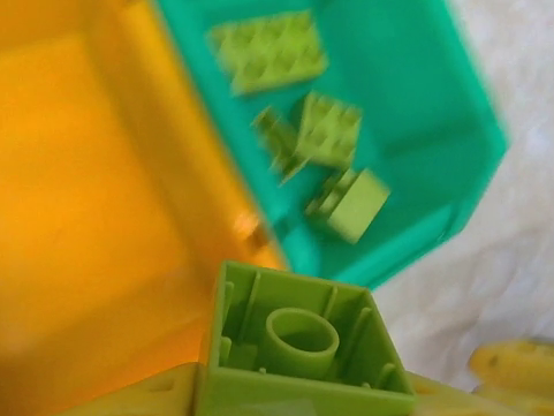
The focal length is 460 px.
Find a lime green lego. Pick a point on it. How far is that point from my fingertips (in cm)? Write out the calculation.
Where the fingertips would meet: at (291, 390), depth: about 9.4 cm
Lime green lego: at (275, 51), depth: about 22.0 cm
Forward = object depth - fingertip depth = 22.0 - 9.4 = 12.6 cm
Right of the fingertips: about -0.6 cm
Down from the fingertips: about -11.9 cm
Total distance = sqrt(forward^2 + right^2 + down^2) = sqrt(12.6^2 + (-0.6)^2 + (-11.9)^2) = 17.3 cm
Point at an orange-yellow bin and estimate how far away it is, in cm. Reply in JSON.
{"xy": [89, 204], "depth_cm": 20.1}
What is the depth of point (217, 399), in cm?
6.6
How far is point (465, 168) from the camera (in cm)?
21.6
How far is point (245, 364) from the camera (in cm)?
8.8
